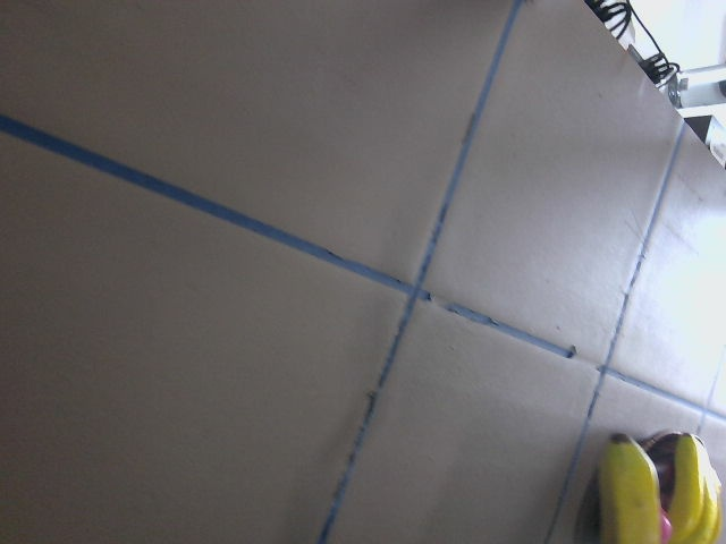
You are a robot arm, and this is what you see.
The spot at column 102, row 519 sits 0.379 m from the camera.
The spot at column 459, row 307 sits 0.565 m from the camera.
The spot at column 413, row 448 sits 0.552 m from the camera.
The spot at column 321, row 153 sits 0.444 m from the camera.
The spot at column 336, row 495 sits 0.501 m from the camera.
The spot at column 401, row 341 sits 0.522 m from the camera.
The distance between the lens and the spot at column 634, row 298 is 0.774 m.
